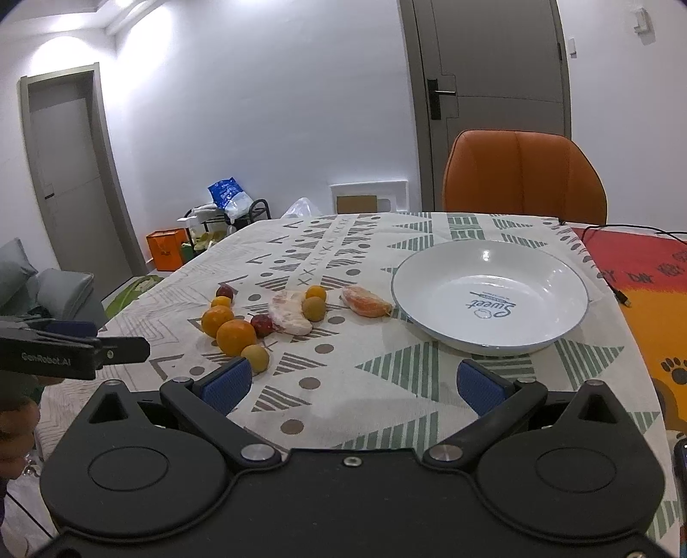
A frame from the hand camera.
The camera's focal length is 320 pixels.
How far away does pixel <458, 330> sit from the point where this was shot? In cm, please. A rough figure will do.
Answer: Approx. 29 centimetres
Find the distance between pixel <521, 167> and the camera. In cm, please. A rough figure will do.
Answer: Approx. 75 centimetres
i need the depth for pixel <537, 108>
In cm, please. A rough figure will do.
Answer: Approx. 131 centimetres
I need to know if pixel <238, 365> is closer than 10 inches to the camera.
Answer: Yes
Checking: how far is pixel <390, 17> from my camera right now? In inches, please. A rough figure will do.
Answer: Approx. 50 inches
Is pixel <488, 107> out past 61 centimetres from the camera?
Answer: Yes
